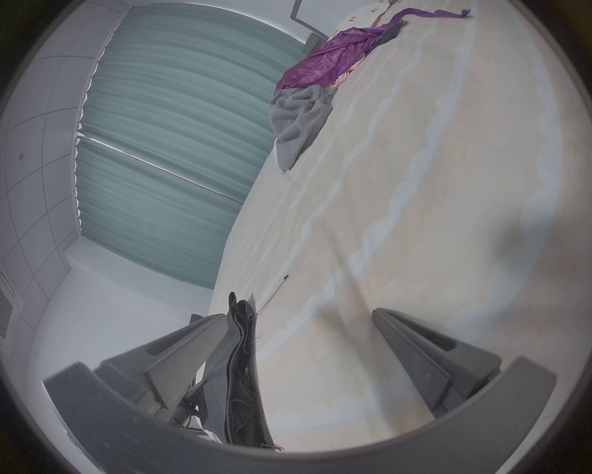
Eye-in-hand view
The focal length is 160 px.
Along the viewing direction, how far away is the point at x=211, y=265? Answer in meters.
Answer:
About 2.081 meters from the camera.
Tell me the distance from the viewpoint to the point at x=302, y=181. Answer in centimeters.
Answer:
Around 24.8 centimeters.
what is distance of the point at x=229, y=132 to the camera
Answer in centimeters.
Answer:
The camera is 125.1 centimeters from the point at x=229, y=132.
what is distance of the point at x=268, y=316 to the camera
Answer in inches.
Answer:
About 7.3 inches from the camera.
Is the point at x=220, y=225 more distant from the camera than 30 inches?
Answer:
Yes.
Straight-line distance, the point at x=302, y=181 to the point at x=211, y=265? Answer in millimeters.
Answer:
2250 millimeters or so.
